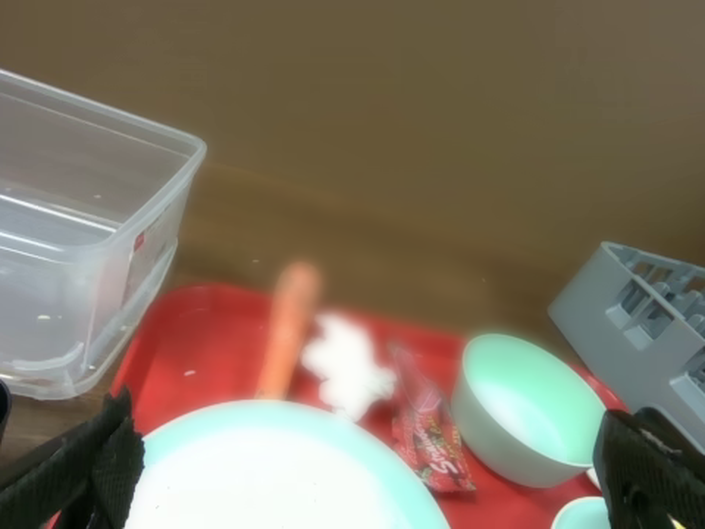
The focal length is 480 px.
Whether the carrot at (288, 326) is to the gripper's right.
no
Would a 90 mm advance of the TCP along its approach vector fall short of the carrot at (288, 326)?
yes
